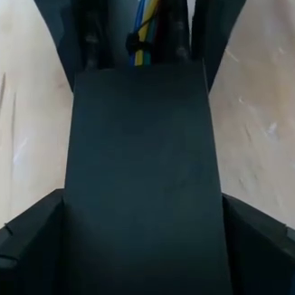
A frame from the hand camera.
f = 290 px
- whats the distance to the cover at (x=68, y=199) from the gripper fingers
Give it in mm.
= 31
